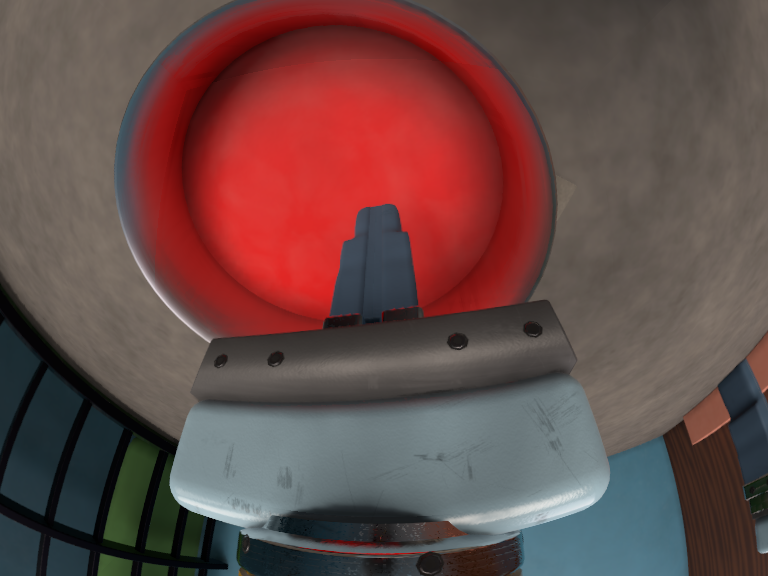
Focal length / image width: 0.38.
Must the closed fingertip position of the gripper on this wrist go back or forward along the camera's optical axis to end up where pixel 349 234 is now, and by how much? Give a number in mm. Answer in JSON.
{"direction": "forward", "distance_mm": 71}

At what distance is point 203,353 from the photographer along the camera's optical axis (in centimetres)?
51.9

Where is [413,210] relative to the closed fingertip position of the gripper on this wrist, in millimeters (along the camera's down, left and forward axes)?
(-25, -22, 54)

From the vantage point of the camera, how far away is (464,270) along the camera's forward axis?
23.8 centimetres

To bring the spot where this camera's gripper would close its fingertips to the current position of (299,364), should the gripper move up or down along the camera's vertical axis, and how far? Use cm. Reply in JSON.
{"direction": "down", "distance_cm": 4.9}

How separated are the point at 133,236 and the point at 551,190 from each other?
0.26 m

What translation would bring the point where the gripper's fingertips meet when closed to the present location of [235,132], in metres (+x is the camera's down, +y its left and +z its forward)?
(-0.077, 0.102, 0.014)

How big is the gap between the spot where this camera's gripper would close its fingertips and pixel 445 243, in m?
0.09

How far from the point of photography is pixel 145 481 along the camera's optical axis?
3.789 ft

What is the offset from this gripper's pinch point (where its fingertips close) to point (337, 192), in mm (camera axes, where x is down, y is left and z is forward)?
(-37, 32, 47)

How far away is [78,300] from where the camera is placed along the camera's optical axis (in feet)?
1.45

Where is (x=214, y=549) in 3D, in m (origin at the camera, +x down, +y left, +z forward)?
(1.987, 1.288, 1.304)

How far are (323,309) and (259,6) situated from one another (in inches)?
9.82

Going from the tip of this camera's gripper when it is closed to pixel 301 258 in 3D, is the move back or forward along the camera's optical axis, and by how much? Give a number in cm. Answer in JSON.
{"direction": "forward", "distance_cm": 8.9}

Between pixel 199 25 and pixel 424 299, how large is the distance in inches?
10.08

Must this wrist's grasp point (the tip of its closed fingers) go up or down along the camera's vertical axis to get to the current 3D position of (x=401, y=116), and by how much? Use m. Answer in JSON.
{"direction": "up", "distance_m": 0.075}

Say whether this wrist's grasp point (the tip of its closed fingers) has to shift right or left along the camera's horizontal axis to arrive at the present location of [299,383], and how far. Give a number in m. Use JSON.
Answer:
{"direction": "left", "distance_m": 0.017}

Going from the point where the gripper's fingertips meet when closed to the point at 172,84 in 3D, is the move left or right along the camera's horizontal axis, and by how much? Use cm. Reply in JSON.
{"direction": "left", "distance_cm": 11.0}

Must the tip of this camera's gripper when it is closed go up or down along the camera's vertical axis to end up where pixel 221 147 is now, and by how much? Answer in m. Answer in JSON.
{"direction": "up", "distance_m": 0.071}

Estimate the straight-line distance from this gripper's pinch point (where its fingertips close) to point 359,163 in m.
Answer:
0.06
